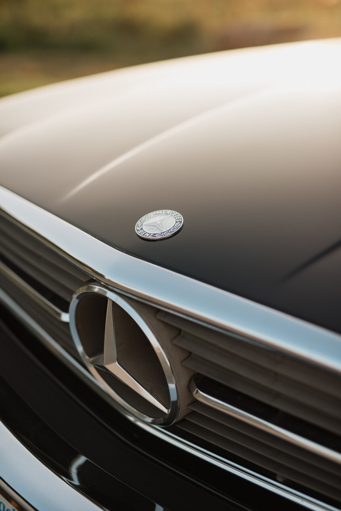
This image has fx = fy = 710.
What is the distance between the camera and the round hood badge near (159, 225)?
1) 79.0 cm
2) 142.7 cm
1)
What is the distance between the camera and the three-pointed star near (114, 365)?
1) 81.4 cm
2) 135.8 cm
1)
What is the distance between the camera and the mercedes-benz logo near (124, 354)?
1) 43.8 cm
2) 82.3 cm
2)
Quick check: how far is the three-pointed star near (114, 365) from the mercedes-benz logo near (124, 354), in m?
0.018 m
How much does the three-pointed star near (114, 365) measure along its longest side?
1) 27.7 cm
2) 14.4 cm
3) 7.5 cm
2)
